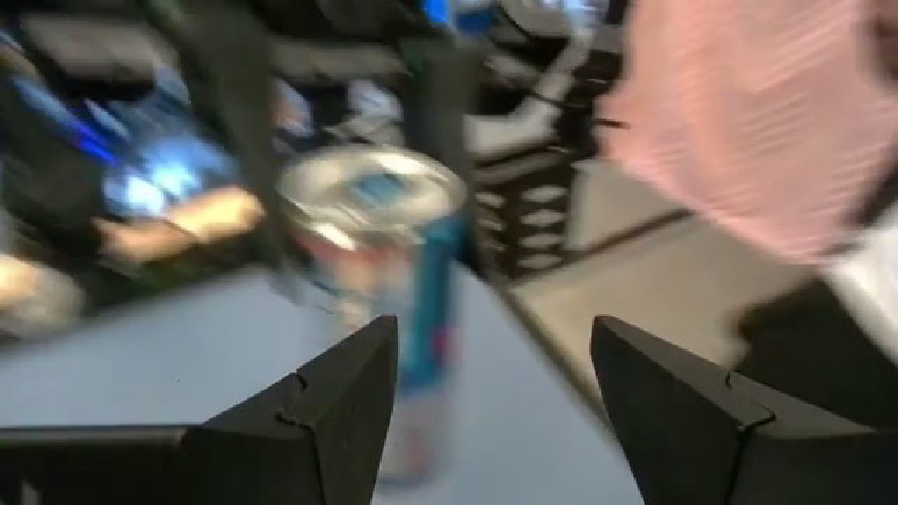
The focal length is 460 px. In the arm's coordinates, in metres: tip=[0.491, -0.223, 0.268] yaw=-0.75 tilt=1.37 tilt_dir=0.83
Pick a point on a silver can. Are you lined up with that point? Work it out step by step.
Silver can: pixel (372, 197)
Going straight down, the gripper lands: below the image
Offset right in the image ≈ -0.036 m
Offset up in the image ≈ 0.055 m
Image right, in the arm's axes = (cos(yaw), sin(yaw)) = (cos(-0.75), sin(-0.75)) = (0.732, -0.682)
Image up, in the arm's axes = (-sin(yaw), cos(yaw)) = (0.682, 0.732)
Move = offset right × image right + offset up × image up = -0.036 × (0.732, -0.682) + 0.055 × (0.682, 0.732) = (0.011, 0.065) m
Target = tip + move = (0.491, -0.223) + (0.011, 0.065) = (0.502, -0.158) m
Length of the move = √(0.011² + 0.065²) = 0.066 m
Lined up (within 0.02 m)? 0.066 ≥ 0.02, so no
